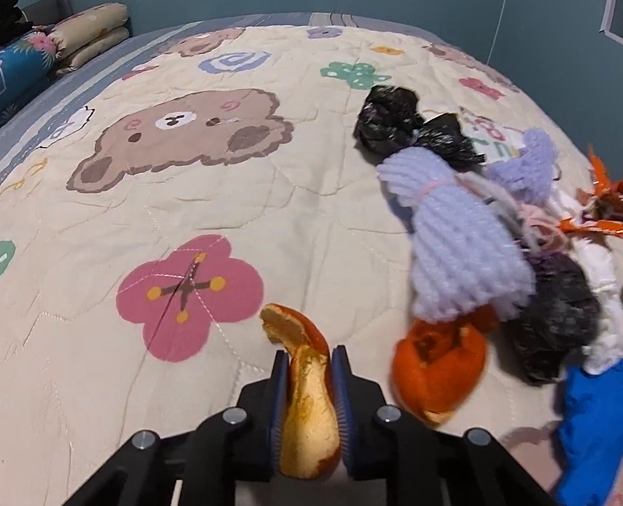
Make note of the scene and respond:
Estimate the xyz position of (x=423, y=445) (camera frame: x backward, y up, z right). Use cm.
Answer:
(-5.9, -4.8, 2.9)

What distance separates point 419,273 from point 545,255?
9.1 centimetres

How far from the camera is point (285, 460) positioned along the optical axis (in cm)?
8.6

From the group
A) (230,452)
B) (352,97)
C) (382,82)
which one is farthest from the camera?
(382,82)

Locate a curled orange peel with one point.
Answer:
(439, 363)

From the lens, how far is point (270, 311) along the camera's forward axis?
0.405 feet

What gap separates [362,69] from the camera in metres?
0.369

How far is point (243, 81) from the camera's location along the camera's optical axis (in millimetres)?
341

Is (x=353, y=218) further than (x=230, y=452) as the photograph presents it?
Yes

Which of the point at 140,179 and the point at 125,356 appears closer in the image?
the point at 125,356

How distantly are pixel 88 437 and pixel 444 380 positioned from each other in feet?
0.524

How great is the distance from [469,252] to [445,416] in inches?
2.73

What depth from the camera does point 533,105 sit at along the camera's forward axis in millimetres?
392

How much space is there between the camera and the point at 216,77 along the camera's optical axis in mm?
354

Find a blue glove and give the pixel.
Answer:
(599, 436)

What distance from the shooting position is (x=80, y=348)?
0.116 m

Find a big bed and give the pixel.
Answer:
(67, 101)

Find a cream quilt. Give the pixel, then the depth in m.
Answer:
(212, 208), 0.194 m

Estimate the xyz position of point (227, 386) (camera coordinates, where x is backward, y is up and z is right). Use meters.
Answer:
(-0.116, -0.057, -0.037)

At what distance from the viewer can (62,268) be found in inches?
5.89

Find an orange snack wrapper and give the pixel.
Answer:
(609, 208)
